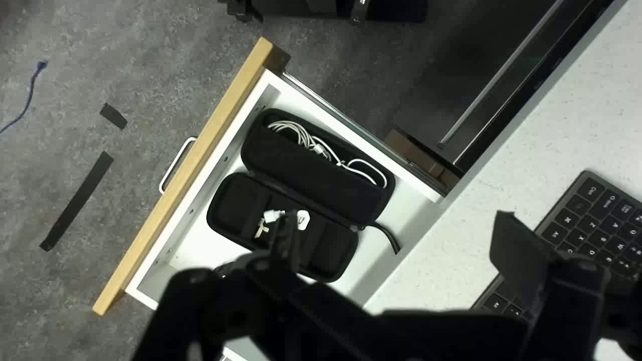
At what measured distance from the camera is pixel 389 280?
0.523 meters

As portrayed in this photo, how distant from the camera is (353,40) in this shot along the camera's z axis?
121.3cm

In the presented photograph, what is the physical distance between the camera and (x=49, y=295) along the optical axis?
4.960 feet

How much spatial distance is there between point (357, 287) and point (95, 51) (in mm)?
1258

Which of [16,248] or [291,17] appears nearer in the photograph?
[291,17]

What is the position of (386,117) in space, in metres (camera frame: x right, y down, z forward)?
(0.217, -0.222, 1.261)

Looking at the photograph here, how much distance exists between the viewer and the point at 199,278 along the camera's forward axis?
0.107 metres

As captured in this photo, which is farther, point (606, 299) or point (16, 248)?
point (16, 248)

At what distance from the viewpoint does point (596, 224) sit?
0.469 m

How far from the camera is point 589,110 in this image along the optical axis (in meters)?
0.452

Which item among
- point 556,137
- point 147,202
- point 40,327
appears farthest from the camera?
point 40,327

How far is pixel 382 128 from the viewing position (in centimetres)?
127.0

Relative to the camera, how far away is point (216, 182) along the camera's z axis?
57.0 centimetres

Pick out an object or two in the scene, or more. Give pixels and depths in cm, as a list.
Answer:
- open black case (326, 192): 55.5 cm

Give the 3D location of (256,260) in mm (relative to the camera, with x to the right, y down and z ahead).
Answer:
(-21, 25, 117)

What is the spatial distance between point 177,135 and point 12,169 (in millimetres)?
672

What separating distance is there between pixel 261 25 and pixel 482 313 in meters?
1.279

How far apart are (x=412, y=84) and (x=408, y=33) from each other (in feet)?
0.537
